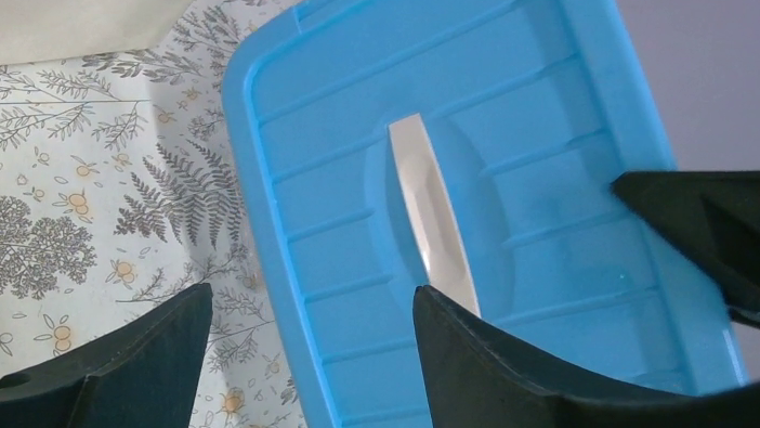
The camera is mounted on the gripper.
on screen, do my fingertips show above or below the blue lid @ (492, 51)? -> Below.
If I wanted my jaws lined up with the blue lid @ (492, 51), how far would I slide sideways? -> 4 inches right.
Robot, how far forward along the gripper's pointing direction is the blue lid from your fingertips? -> 6 inches.
